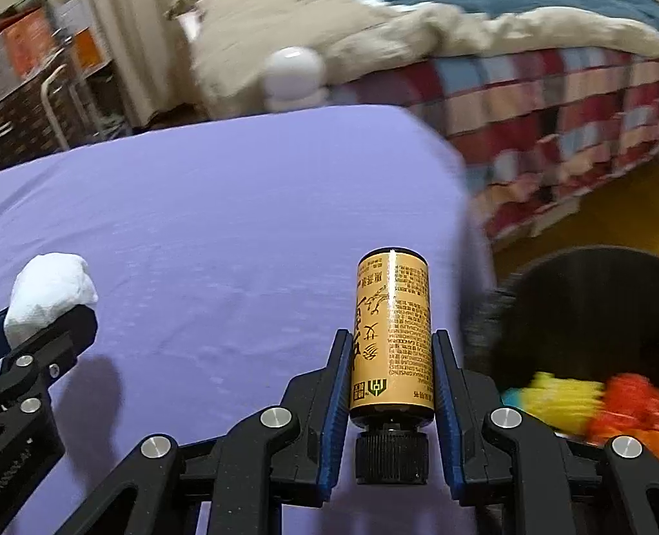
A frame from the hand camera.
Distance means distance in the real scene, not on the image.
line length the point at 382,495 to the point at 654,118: 1.124 meters
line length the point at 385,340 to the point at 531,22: 0.577 meters
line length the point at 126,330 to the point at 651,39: 0.995 meters
